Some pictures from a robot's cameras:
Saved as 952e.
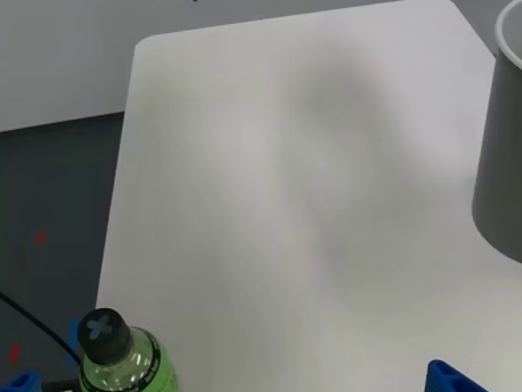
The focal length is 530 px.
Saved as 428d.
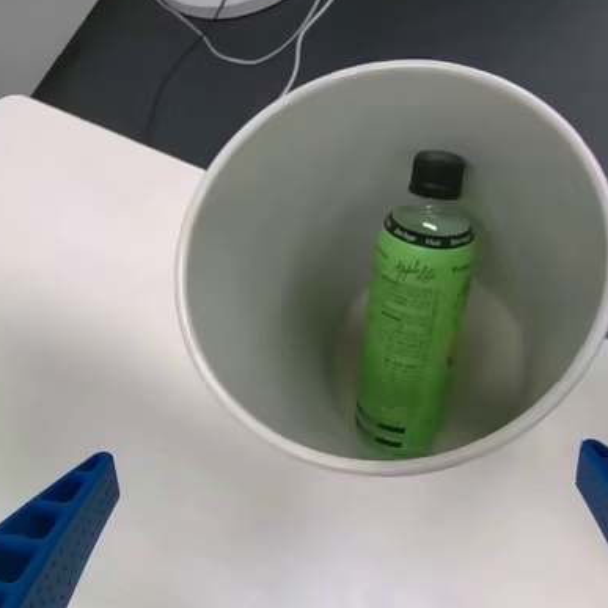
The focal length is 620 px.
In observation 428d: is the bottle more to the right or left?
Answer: right
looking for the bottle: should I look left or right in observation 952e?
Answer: left
